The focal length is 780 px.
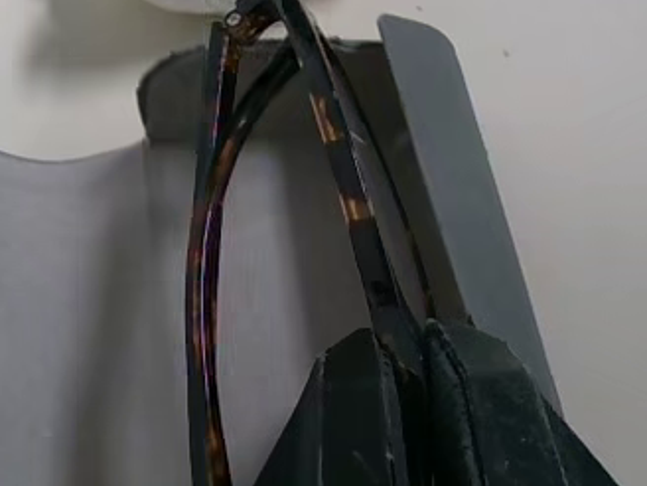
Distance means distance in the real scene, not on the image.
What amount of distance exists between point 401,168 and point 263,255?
3.4cm

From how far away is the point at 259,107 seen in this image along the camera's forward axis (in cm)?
12.6

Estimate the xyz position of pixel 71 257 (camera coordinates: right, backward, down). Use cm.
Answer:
(-4.5, -13.8, 0.3)

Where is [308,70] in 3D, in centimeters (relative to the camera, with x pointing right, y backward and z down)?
(-0.2, -11.5, -2.5)

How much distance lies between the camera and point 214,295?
0.401 feet

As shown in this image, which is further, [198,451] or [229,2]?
[229,2]

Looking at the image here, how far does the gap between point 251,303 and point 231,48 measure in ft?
0.14

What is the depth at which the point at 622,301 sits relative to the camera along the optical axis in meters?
0.14

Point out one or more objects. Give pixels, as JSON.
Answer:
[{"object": "dark-rimmed glasses", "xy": [208, 261]}]

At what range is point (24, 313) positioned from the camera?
0.430ft

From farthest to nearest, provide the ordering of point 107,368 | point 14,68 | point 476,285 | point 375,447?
1. point 14,68
2. point 107,368
3. point 476,285
4. point 375,447

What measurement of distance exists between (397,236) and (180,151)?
53 millimetres

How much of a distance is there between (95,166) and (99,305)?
0.03m

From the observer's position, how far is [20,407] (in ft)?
0.40

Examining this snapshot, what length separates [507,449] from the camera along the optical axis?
66 mm

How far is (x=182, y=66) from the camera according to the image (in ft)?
0.45

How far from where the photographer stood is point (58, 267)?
5.38 inches

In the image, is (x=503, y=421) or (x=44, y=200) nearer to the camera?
(x=503, y=421)
